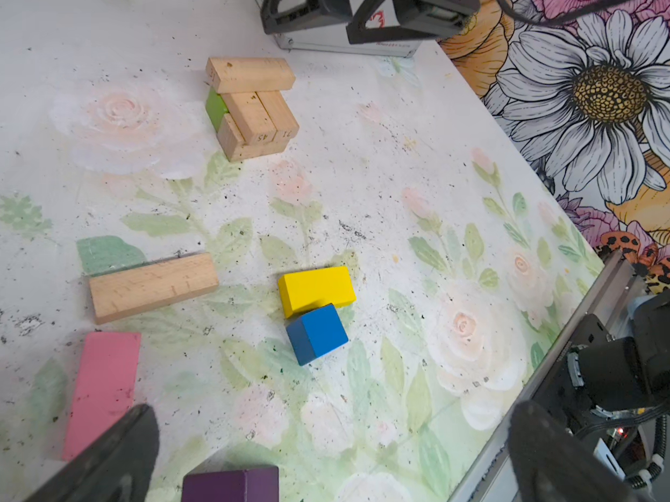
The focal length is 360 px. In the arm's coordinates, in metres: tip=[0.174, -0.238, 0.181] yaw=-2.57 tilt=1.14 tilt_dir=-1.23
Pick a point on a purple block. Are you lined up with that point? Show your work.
Purple block: at (228, 501)
Going straight down, the gripper lands at: (207, 467)
Error right in the picture ~ 0.011 m
Error up in the picture ~ -0.016 m
Picture right, in the arm's axes = (cos(yaw), sin(yaw)) = (cos(-2.57), sin(-2.57)) = (-0.841, -0.541)
Picture up, in the arm's axes = (-sin(yaw), cos(yaw)) = (0.541, -0.841)
Move = error right * picture right + error up * picture up = 0.011 * (-0.841, -0.541) + (-0.016) * (0.541, -0.841) = (-0.018, 0.008) m
Goal = tip + move = (0.174, -0.238) + (-0.018, 0.008) = (0.156, -0.230) m
Distance to move = sqrt((-0.018)**2 + 0.008**2) = 0.01970 m
Lined up (within 0.02 m)? 0.01970 < 0.02, so yes
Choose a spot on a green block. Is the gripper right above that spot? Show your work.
Green block: at (214, 102)
Going straight down, the gripper lands at: (207, 467)
Error right in the picture ~ -0.047 m
Error up in the picture ~ 0.258 m
Picture right, in the arm's axes = (cos(yaw), sin(yaw)) = (cos(-2.57), sin(-2.57)) = (-0.841, -0.541)
Picture up, in the arm's axes = (-sin(yaw), cos(yaw)) = (0.541, -0.841)
Move = error right * picture right + error up * picture up = -0.047 * (-0.841, -0.541) + 0.258 * (0.541, -0.841) = (0.179, -0.192) m
Goal = tip + move = (0.174, -0.238) + (0.179, -0.192) = (0.353, -0.430) m
Distance to move = sqrt(0.179**2 + (-0.192)**2) = 0.262 m
Lined up (within 0.02 m)? 0.262 >= 0.02, so no
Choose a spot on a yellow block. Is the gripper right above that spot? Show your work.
Yellow block: at (314, 288)
Going straight down, the gripper lands at: (207, 467)
Error right in the picture ~ 0.061 m
Error up in the picture ~ 0.113 m
Picture right, in the arm's axes = (cos(yaw), sin(yaw)) = (cos(-2.57), sin(-2.57)) = (-0.841, -0.541)
Picture up, in the arm's axes = (-sin(yaw), cos(yaw)) = (0.541, -0.841)
Move = error right * picture right + error up * picture up = 0.061 * (-0.841, -0.541) + 0.113 * (0.541, -0.841) = (0.010, -0.128) m
Goal = tip + move = (0.174, -0.238) + (0.010, -0.128) = (0.184, -0.366) m
Distance to move = sqrt(0.010**2 + (-0.128)**2) = 0.128 m
Lined up (within 0.02 m)? 0.128 >= 0.02, so no
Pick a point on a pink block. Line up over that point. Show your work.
Pink block: at (103, 394)
Going straight down, the gripper lands at: (207, 467)
Error right in the picture ~ -0.062 m
Error up in the picture ~ 0.031 m
Picture right, in the arm's axes = (cos(yaw), sin(yaw)) = (cos(-2.57), sin(-2.57)) = (-0.841, -0.541)
Picture up, in the arm's axes = (-sin(yaw), cos(yaw)) = (0.541, -0.841)
Move = error right * picture right + error up * picture up = -0.062 * (-0.841, -0.541) + 0.031 * (0.541, -0.841) = (0.069, 0.007) m
Goal = tip + move = (0.174, -0.238) + (0.069, 0.007) = (0.243, -0.231) m
Distance to move = sqrt(0.069**2 + 0.007**2) = 0.069 m
Already lined up (within 0.02 m)? 0.069 >= 0.02, so no
